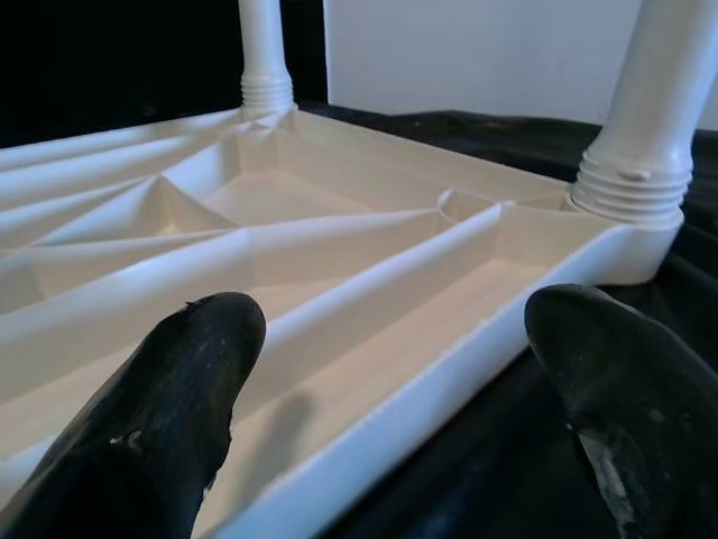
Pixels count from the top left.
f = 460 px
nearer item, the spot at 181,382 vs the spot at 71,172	the spot at 181,382
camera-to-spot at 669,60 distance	8.7 inches
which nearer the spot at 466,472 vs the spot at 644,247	the spot at 466,472
